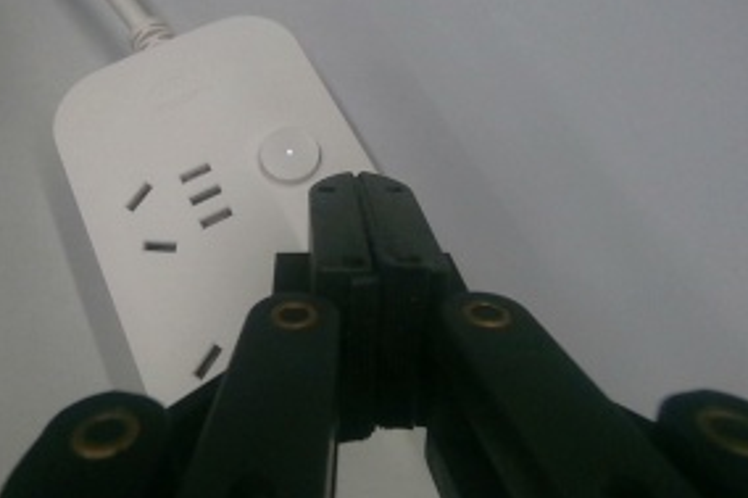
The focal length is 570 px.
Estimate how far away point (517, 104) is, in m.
0.179
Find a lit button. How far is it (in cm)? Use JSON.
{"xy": [288, 154], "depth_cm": 13.7}
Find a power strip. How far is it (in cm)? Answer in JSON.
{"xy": [185, 212], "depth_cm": 13.4}
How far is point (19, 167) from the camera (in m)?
0.175
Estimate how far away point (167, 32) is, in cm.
16.5
